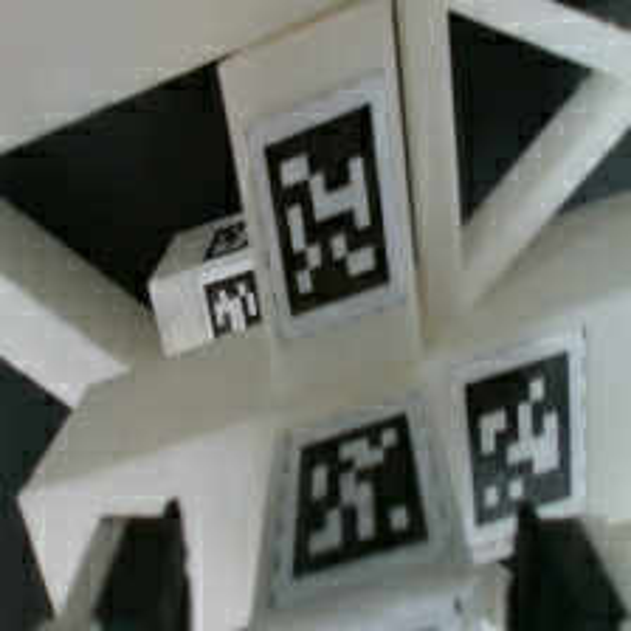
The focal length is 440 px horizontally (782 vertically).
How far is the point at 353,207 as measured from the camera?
0.087m

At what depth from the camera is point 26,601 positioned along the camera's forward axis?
0.245 metres

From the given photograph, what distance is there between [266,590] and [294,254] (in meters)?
0.038

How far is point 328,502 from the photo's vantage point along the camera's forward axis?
7.5 cm

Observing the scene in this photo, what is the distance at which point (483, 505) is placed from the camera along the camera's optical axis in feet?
0.325

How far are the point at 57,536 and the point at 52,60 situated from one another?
0.204ft

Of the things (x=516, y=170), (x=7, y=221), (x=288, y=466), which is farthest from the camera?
(x=7, y=221)

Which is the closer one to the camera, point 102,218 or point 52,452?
point 52,452

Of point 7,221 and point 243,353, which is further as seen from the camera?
point 7,221

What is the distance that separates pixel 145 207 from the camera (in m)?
0.185

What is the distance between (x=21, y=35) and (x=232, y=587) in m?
0.077

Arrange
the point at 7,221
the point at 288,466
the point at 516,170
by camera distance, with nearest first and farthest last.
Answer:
the point at 288,466, the point at 516,170, the point at 7,221

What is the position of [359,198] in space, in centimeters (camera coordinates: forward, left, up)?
(8.6, -0.8, 1.2)

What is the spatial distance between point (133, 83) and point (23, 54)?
0.78 inches

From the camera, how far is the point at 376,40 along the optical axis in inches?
3.14

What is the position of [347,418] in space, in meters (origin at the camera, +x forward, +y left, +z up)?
(0.088, -0.006, -0.012)

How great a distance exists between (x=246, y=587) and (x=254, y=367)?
2.9 centimetres

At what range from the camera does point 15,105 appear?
84 mm

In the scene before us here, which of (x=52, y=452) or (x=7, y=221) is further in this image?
(x=7, y=221)

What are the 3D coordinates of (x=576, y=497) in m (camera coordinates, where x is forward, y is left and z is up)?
(0.097, -0.056, -0.023)

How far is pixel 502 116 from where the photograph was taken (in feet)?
0.563

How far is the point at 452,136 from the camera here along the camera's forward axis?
0.091 m
